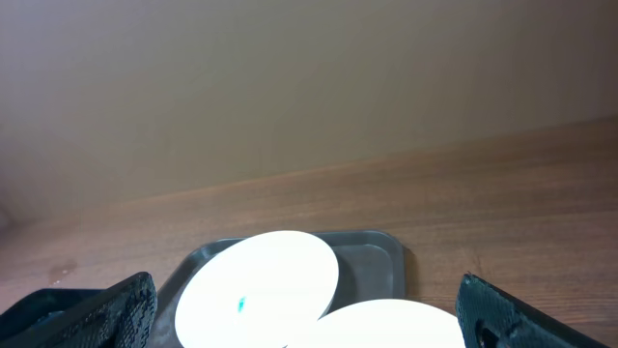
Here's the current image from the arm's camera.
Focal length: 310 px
fingers to the tray at pixel (380, 256) forward along the approach axis:
8.6 inches.
fingertip-to-tray at pixel (380, 256) lateral offset:
3.4 inches right.
